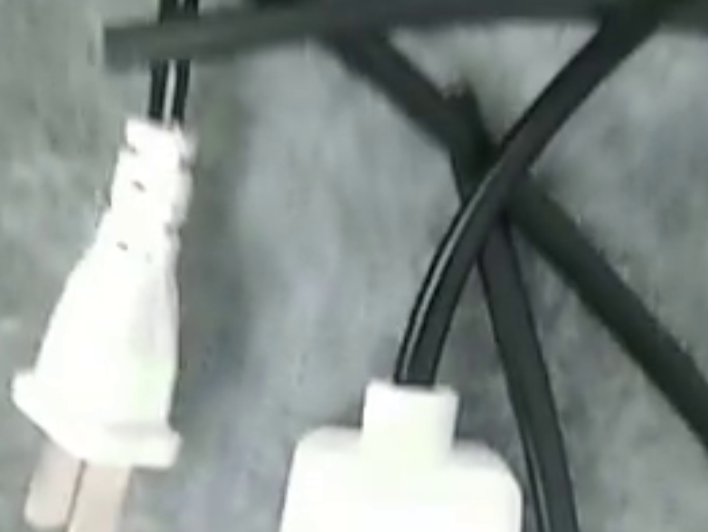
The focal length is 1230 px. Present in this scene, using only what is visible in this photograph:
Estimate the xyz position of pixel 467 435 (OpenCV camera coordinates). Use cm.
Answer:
(1.6, 2.4, 17.4)

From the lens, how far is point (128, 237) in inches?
6.24

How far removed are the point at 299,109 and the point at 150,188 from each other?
0.095 ft

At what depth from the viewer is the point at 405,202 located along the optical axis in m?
0.177

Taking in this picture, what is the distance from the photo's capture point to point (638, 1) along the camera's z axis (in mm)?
161

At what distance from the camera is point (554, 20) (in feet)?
0.531

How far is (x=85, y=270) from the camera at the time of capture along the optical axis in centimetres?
16.2

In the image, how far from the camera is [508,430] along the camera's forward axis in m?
0.174

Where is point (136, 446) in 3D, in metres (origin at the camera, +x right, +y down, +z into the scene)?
(-0.030, 0.025, 0.166)

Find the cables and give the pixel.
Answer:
(693, 397)

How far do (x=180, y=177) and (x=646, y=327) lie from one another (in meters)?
0.065

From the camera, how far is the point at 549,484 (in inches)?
6.58

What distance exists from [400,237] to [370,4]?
0.035m

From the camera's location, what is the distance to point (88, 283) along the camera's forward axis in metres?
0.161

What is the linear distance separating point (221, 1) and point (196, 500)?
0.229ft
